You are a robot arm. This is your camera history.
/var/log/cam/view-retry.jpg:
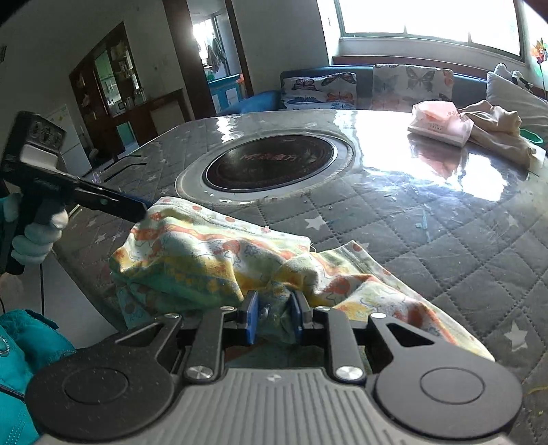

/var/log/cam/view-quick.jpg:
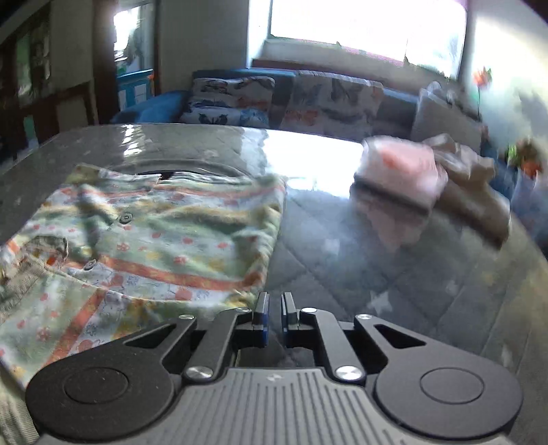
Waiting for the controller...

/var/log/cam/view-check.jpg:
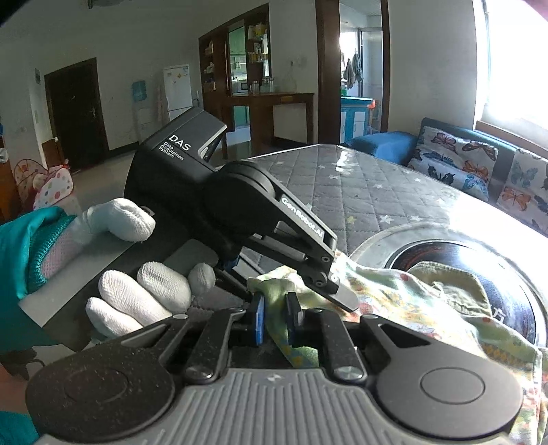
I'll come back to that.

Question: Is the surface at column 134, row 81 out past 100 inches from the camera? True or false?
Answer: True.

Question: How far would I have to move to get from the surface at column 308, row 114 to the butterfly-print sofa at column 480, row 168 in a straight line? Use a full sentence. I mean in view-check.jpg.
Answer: The distance separating the surface at column 308, row 114 and the butterfly-print sofa at column 480, row 168 is roughly 78.5 inches.

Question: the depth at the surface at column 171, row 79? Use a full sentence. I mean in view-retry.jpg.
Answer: The z-distance from the camera to the surface at column 171, row 79 is 97.2 inches.

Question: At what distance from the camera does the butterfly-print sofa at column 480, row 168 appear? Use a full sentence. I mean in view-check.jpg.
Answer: The distance between the lens and the butterfly-print sofa at column 480, row 168 is 48.7 inches.

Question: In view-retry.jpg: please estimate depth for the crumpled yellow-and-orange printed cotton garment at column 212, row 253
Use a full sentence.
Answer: The crumpled yellow-and-orange printed cotton garment at column 212, row 253 has a depth from the camera of 6.6 inches.

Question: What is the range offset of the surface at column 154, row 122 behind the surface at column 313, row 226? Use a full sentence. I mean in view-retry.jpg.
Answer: Measured from the camera, the surface at column 154, row 122 sits behind the surface at column 313, row 226 by 108.3 inches.

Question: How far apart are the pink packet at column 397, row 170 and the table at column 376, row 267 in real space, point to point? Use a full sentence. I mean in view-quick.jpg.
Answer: Going straight from the pink packet at column 397, row 170 to the table at column 376, row 267 covers 6.4 inches.

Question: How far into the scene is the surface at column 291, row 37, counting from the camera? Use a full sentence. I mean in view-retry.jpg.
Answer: The depth at the surface at column 291, row 37 is 66.8 inches.

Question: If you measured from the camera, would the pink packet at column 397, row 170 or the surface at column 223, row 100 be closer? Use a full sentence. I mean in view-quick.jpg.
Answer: Of the pink packet at column 397, row 170 and the surface at column 223, row 100, the one in front from the camera's view is the pink packet at column 397, row 170.

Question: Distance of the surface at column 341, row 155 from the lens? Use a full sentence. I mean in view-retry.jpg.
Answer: Seen from the camera, the surface at column 341, row 155 lies at a depth of 15.4 inches.

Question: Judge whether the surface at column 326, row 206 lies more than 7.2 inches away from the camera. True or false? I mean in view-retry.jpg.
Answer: True.

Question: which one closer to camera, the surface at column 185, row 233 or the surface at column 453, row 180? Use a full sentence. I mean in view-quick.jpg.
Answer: Depth-wise, of the surface at column 185, row 233 and the surface at column 453, row 180, the nearer is the surface at column 185, row 233.

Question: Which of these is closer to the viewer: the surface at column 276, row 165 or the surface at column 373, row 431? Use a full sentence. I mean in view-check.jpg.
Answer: Between the surface at column 276, row 165 and the surface at column 373, row 431, the one closer to the camera is the surface at column 373, row 431.

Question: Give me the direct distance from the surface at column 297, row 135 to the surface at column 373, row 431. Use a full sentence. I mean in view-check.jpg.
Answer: The surface at column 297, row 135 and the surface at column 373, row 431 are 127.0 inches apart.

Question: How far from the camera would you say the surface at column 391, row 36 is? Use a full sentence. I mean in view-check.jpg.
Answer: Measured from the camera, the surface at column 391, row 36 is 59.1 inches away.

